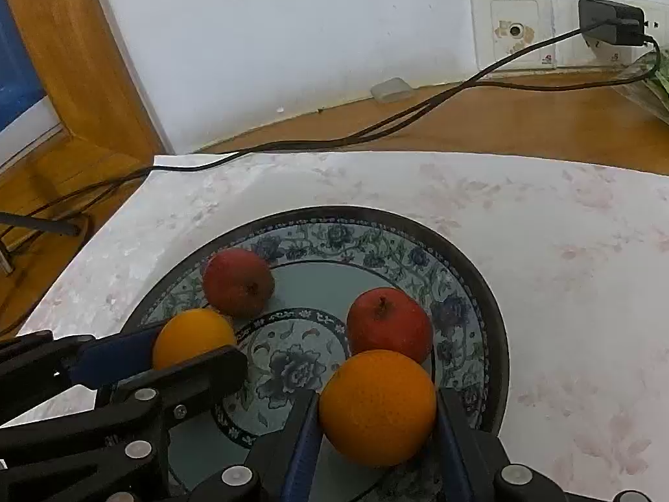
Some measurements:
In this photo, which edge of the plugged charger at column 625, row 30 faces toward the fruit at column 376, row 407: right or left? left
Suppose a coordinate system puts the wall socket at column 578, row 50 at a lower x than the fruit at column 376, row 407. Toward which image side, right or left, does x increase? left
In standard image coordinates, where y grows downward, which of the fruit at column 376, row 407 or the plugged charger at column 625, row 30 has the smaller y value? the plugged charger
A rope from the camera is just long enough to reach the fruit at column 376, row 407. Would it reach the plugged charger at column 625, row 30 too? no
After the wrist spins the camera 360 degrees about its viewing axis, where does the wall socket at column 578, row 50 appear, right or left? right
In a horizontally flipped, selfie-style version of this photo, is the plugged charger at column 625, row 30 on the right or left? left
